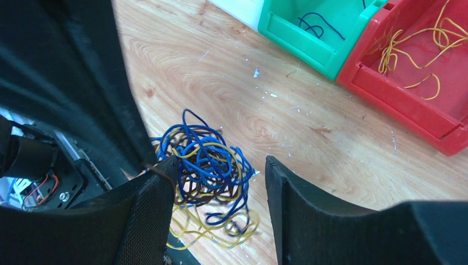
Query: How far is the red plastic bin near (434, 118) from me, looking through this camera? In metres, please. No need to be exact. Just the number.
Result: 0.20
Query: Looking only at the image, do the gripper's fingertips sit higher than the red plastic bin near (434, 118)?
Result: no
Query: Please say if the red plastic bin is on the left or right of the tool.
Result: right
